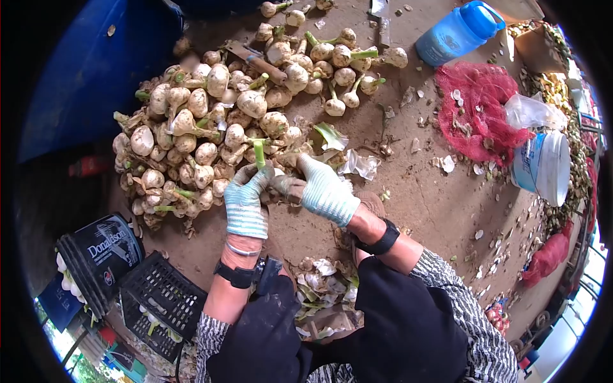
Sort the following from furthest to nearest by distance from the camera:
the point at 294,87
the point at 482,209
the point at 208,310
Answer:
the point at 482,209, the point at 294,87, the point at 208,310

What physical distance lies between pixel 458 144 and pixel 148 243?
106.6 cm

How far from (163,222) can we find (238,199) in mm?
463

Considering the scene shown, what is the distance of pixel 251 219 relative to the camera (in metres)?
0.257

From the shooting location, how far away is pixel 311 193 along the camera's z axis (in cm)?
25.9

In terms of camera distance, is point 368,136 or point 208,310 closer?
point 208,310

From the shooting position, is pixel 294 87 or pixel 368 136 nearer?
pixel 294 87

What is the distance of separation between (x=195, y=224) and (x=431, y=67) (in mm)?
826

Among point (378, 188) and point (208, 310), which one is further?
point (378, 188)

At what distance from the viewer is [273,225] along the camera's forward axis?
514 mm

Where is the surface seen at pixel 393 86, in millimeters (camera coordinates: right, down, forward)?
(207, -292, 417)

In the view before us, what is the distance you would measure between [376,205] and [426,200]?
0.173m

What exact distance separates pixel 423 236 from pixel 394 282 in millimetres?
366

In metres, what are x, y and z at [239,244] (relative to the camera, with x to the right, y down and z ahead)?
(-0.102, 0.062, 0.255)

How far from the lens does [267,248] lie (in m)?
0.488

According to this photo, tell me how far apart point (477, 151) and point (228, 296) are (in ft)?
2.359

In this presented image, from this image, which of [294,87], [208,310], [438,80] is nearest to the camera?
[208,310]

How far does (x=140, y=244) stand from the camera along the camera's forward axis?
0.503 m

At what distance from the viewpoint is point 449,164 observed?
1.505 ft

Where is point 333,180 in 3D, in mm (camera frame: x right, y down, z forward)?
(28, -26, 269)

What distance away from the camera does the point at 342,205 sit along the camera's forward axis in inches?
10.19

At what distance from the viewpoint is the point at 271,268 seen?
29.7 centimetres

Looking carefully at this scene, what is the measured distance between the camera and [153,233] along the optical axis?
1.660ft
